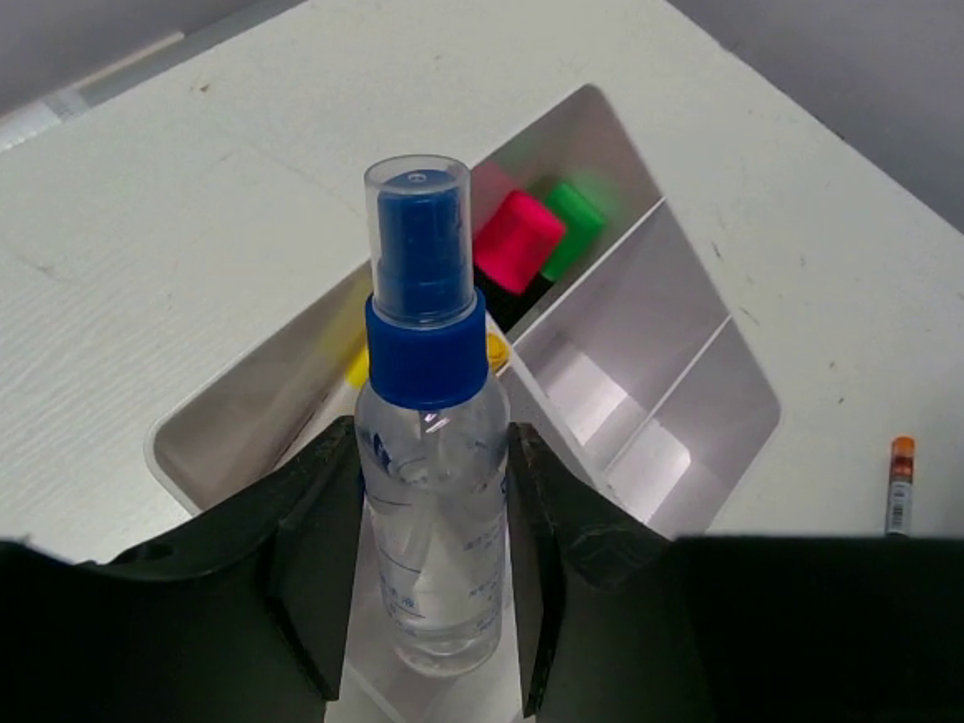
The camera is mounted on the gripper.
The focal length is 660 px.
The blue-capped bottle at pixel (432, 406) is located 3 cm from the end effector's fingertips.
